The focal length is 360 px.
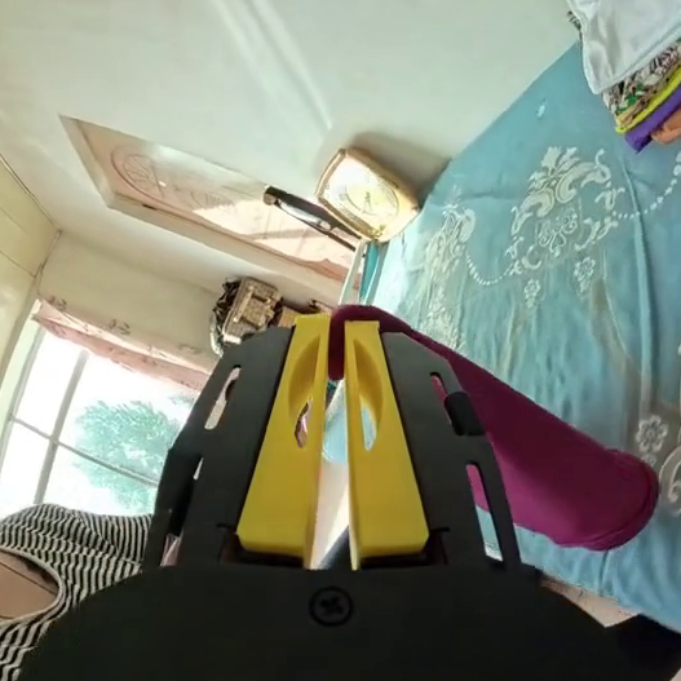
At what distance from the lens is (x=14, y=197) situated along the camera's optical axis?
2.30 m

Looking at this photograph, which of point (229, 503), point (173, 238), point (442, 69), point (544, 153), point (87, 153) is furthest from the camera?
point (173, 238)

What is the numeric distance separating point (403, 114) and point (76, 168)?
88.85 inches

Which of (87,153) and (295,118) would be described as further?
(87,153)

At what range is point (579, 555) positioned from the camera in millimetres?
330

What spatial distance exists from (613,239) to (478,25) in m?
0.66

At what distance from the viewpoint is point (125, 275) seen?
11.100 feet

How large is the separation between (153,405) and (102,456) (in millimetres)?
846

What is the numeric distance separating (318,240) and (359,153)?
1.08m

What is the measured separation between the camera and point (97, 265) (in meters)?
3.29

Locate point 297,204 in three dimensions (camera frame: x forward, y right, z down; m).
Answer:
(1.766, -0.214, -0.689)

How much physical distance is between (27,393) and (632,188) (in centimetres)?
484.5

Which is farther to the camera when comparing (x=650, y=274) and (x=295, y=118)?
(x=295, y=118)

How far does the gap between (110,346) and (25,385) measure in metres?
1.28

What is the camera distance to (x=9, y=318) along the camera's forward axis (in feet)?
9.19

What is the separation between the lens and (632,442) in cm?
33.7

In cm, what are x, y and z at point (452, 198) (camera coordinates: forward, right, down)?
(107.8, 36.2, -44.9)

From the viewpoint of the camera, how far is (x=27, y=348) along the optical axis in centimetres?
312.4

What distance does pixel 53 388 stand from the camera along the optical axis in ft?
10.60

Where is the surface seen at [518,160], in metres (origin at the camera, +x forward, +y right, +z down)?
(0.766, 0.441, -0.433)

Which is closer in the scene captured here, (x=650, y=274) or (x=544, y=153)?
(x=650, y=274)

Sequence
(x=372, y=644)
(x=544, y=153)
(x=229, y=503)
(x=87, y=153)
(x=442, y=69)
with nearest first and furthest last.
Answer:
1. (x=372, y=644)
2. (x=229, y=503)
3. (x=544, y=153)
4. (x=442, y=69)
5. (x=87, y=153)

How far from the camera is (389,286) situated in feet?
4.53
